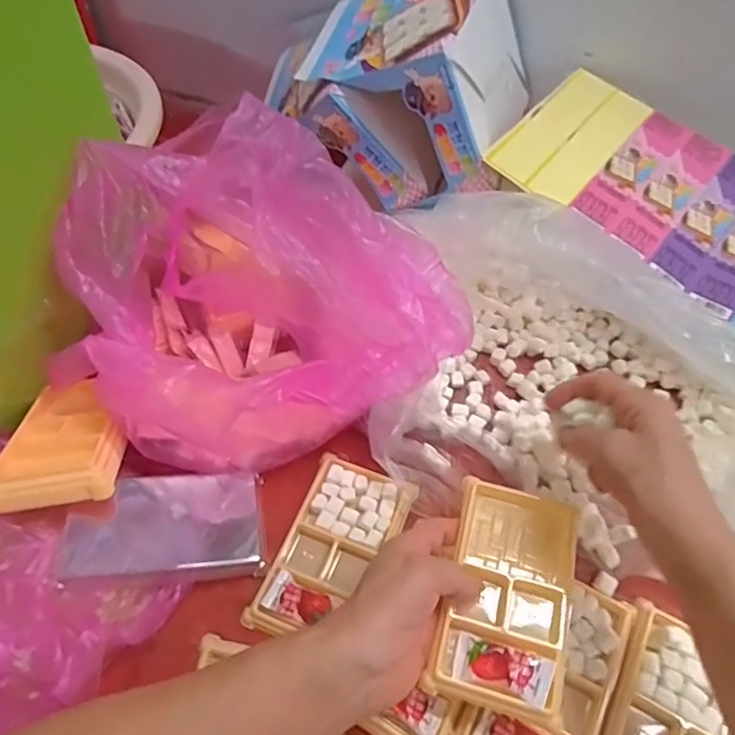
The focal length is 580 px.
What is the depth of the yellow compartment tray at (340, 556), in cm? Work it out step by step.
Opposite edges: (362, 467), (274, 635)
Real span: about 13.6 cm
Span in the image = sqrt((362 - 274)^2 + (635 - 467)^2) = 190 px
Depth = focal length * real span / span in the image = 580 * 13.6 / 190 = 41.5 cm
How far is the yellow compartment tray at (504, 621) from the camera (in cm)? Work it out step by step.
Opposite edges: (540, 497), (492, 710)
Real span: about 13.9 cm
Span in the image = sqrt((540 - 492)^2 + (710 - 497)^2) = 218 px
Depth = focal length * real span / span in the image = 580 * 13.9 / 218 = 37.0 cm
